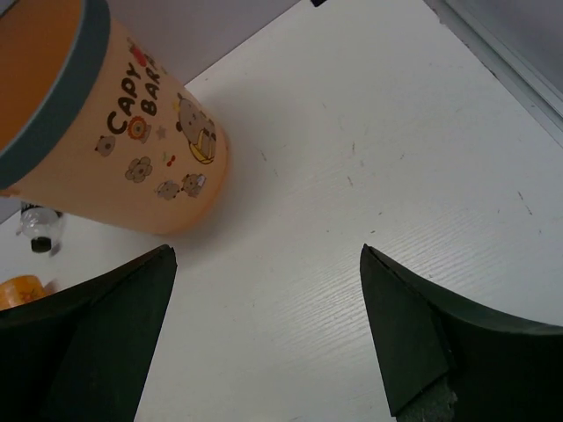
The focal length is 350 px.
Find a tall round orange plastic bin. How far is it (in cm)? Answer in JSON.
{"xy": [108, 142], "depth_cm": 33.1}
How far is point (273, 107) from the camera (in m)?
0.496
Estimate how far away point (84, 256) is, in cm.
58.7
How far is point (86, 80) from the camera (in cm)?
29.1
